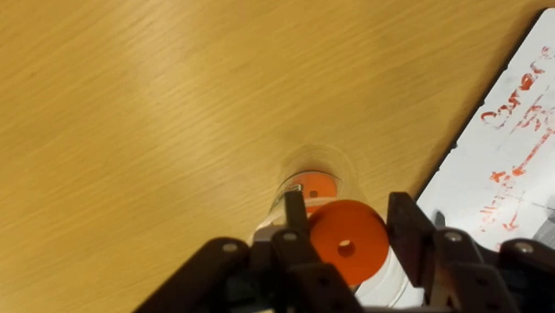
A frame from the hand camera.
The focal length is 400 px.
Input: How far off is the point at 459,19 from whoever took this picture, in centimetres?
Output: about 26.9 centimetres
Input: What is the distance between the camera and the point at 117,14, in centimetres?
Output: about 27.7 centimetres
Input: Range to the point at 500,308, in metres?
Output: about 0.087 metres
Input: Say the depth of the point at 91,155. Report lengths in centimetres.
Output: about 32.3 centimetres
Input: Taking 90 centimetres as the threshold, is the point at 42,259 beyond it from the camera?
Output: no
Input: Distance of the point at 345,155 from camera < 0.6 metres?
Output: yes
